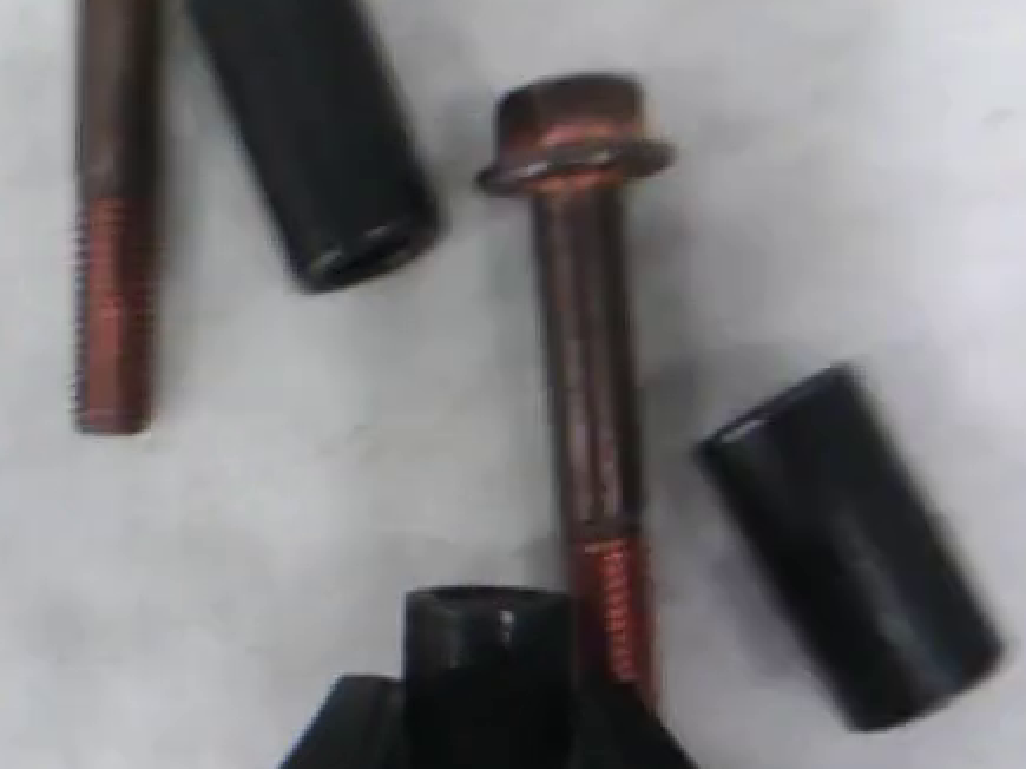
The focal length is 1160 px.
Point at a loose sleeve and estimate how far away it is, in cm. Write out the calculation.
Location: (850, 548)
Endpoints: (766, 399), (939, 708)
Apparent size = √((939 - 766)² + (708 - 399)²) = 354 px
Actual size ≈ 3.5 cm
Depth = focal length · actual size / apparent size = 1160 · 3.5 / 354 = 11.5 cm
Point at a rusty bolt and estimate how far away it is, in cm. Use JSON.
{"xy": [588, 385], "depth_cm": 12.8}
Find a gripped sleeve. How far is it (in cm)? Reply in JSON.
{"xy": [484, 760], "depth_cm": 11.2}
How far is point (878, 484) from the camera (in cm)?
12.0
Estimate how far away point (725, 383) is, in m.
0.133
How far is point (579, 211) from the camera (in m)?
0.124
